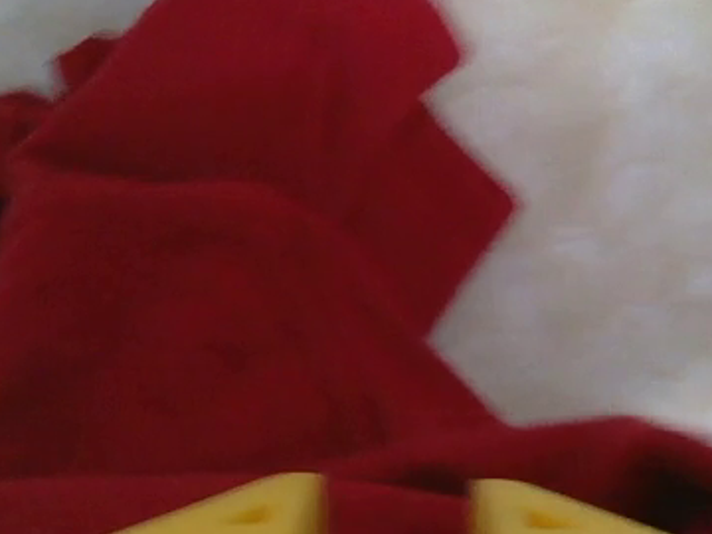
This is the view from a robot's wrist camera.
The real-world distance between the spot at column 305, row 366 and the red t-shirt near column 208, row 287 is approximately 1.3 in.
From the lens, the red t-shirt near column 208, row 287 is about 7.9 in away.
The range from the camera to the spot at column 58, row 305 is 7.3 in.
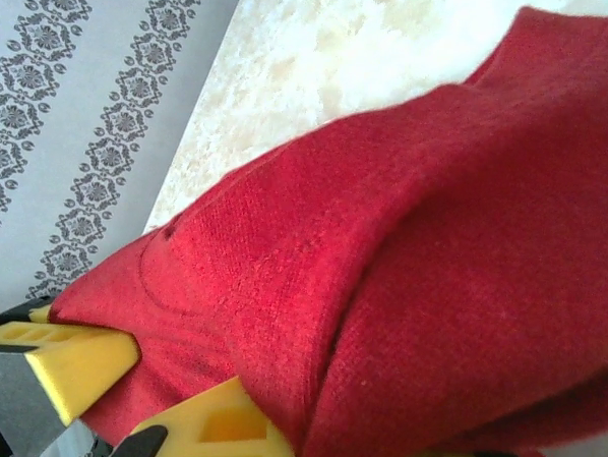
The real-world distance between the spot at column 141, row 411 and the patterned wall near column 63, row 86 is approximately 22.5 in.
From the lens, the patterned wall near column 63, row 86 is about 22.6 in away.
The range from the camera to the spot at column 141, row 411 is 6.4 in.
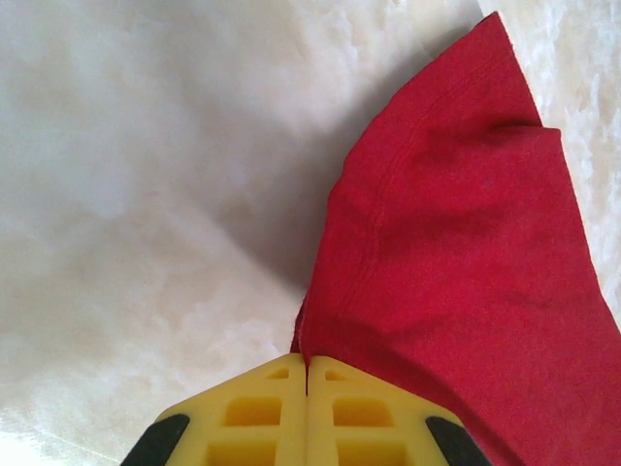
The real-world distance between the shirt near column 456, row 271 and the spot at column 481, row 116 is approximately 3.4 in.
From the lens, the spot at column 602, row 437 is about 13.0 in away.
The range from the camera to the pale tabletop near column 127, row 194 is 4.8 in.
